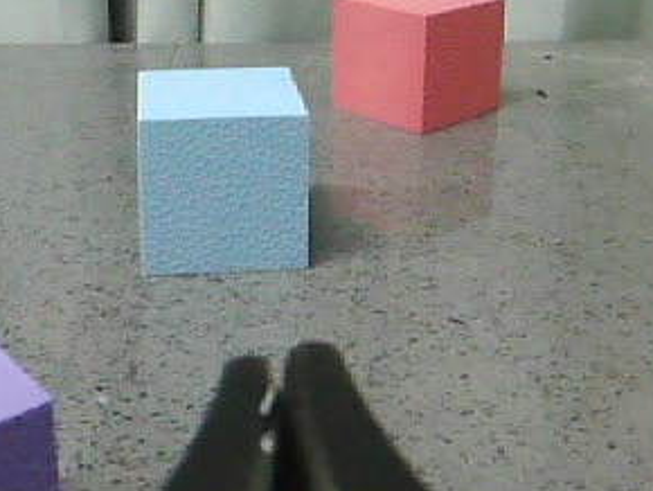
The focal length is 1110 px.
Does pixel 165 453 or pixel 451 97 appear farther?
pixel 451 97

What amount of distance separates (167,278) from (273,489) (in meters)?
0.310

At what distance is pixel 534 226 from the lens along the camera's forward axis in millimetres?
441

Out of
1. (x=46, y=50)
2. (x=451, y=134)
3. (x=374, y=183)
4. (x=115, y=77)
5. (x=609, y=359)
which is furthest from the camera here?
(x=46, y=50)

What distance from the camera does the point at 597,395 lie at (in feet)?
1.088

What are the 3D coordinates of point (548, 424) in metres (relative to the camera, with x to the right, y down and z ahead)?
(0.061, 0.049, 0.318)

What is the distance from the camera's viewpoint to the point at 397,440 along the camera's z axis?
31.1cm

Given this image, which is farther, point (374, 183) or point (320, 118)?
point (320, 118)

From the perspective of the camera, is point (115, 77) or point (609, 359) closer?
point (609, 359)

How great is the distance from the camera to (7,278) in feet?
1.296

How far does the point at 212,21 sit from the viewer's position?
694mm

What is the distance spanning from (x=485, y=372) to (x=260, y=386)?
0.244m

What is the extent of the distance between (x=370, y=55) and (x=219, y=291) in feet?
0.650

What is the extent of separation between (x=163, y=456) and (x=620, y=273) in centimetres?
18.5

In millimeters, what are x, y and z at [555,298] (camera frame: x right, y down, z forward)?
(78, 18, 387)

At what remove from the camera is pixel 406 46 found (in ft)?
1.714

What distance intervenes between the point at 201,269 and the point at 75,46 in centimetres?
33.2

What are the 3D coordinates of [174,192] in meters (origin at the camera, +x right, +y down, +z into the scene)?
(-0.053, -0.018, 0.384)

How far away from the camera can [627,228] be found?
0.440 meters

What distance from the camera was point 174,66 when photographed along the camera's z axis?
2.106 feet

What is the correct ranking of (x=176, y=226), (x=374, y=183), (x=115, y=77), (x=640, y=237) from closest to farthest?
(x=176, y=226) → (x=640, y=237) → (x=374, y=183) → (x=115, y=77)

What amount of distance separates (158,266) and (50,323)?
0.154ft

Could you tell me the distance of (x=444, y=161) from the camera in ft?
1.655
